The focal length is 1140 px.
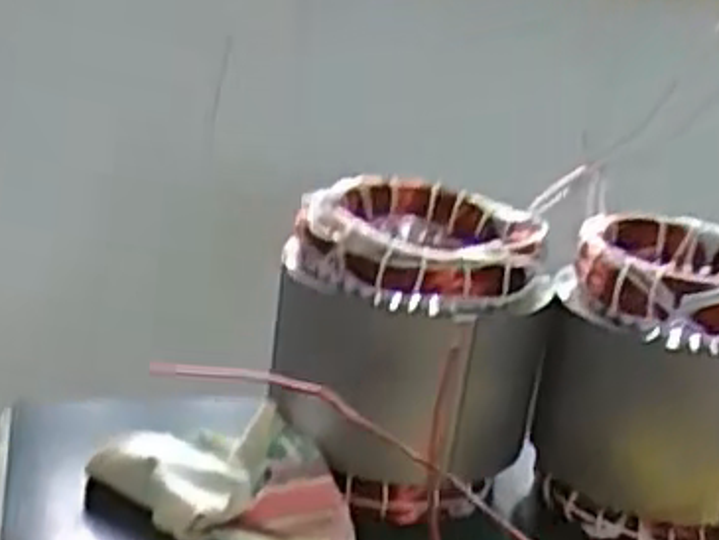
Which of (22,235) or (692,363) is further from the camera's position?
(22,235)

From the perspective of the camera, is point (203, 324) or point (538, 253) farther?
point (203, 324)

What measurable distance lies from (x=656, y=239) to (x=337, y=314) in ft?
0.700

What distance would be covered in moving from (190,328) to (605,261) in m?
0.914

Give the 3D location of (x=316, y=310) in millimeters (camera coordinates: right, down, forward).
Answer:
(-24, 22, 633)

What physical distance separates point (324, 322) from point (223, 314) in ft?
2.798

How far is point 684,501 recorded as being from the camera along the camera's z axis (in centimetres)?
62.2

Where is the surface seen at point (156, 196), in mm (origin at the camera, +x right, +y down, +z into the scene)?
(-230, -84, 1298)

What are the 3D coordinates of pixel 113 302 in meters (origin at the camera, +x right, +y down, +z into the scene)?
(-0.313, 0.041, 1.452)

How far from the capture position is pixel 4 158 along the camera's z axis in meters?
1.296

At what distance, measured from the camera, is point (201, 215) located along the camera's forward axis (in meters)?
1.314

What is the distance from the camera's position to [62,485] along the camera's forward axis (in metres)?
0.627

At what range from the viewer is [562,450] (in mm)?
645

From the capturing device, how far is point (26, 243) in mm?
1423

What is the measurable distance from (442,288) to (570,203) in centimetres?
11.0

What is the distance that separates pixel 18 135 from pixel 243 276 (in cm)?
33.3

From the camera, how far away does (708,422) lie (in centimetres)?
60.3

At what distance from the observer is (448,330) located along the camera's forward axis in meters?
0.609

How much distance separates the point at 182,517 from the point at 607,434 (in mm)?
236

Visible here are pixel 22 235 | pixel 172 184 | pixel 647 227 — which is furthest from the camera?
pixel 22 235

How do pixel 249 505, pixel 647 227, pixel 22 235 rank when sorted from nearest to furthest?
pixel 249 505 < pixel 647 227 < pixel 22 235

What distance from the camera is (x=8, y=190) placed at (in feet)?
4.412

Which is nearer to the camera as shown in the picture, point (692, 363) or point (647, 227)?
point (692, 363)
